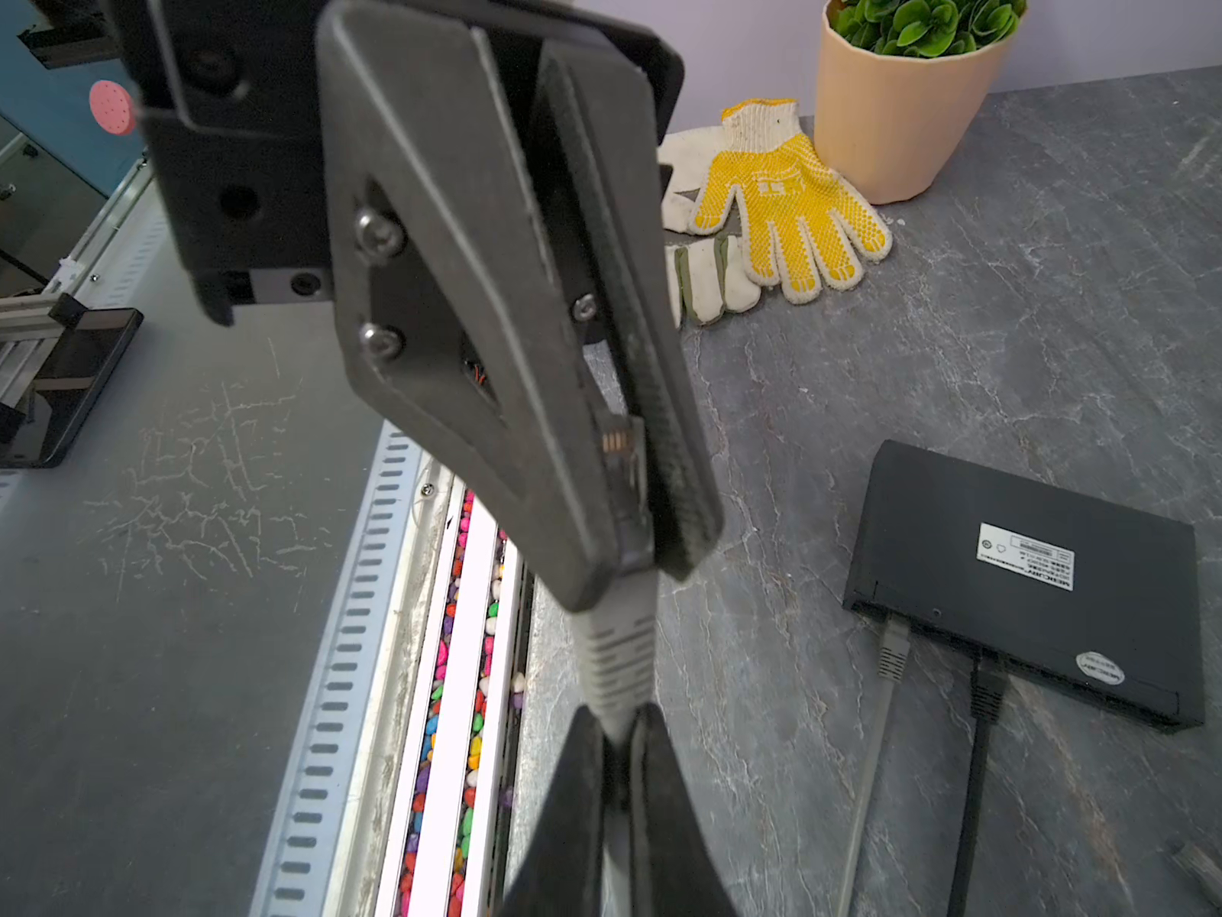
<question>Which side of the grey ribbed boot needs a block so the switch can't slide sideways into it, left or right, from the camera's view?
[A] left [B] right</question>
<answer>B</answer>
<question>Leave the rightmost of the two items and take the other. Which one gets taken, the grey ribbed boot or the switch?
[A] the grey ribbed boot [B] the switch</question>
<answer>A</answer>
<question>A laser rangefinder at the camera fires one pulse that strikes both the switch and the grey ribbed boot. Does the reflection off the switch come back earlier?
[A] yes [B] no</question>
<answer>B</answer>
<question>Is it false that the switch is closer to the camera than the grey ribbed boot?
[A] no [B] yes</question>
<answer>B</answer>
